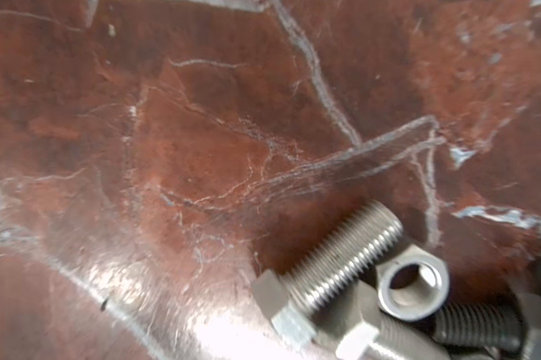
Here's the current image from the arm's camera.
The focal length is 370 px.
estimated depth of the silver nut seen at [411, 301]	12.5cm
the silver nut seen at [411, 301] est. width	2.4cm
